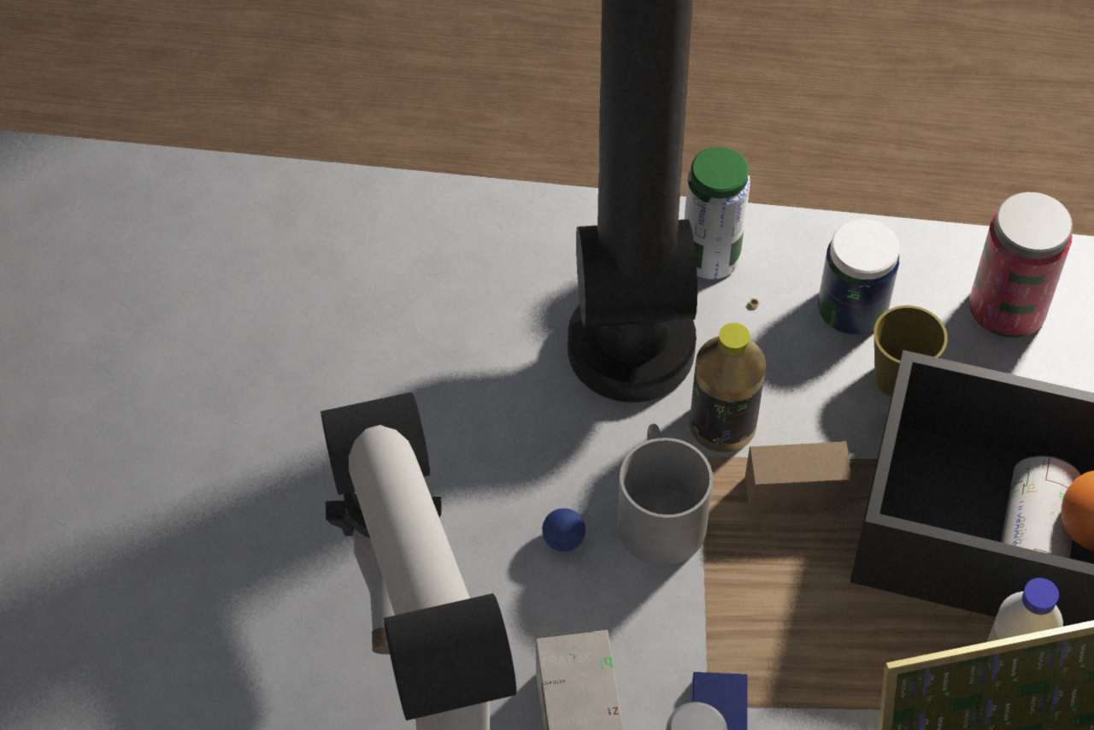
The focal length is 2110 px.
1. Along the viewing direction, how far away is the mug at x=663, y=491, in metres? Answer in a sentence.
Its depth is about 2.11 metres.
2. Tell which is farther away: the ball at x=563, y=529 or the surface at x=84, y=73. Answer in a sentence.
The surface at x=84, y=73 is further away.
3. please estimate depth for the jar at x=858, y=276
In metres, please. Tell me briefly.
Maybe 2.14 metres.
